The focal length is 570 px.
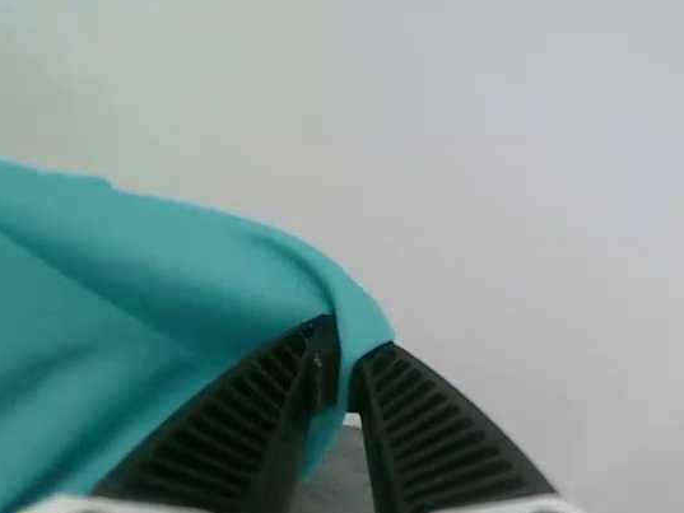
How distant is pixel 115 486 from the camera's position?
83mm

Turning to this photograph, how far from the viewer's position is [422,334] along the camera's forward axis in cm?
48.1

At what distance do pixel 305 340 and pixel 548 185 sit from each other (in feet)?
1.038

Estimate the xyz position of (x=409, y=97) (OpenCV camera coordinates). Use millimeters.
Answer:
(43, -103, 365)

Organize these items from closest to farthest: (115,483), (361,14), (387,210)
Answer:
(115,483) < (361,14) < (387,210)

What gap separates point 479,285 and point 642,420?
23.7 cm

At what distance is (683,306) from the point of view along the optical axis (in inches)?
17.99

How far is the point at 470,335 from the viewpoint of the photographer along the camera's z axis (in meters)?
0.481

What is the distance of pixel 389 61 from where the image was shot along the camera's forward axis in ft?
1.167

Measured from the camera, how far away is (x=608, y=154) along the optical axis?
378 mm

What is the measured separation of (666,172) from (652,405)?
0.814ft

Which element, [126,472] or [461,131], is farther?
[461,131]

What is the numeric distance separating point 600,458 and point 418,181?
0.370m

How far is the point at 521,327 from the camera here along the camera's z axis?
47.5cm

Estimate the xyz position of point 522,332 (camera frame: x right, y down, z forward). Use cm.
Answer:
(15.2, 6.4, 47.8)

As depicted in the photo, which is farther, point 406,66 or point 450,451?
point 406,66

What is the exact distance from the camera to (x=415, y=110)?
0.369 metres
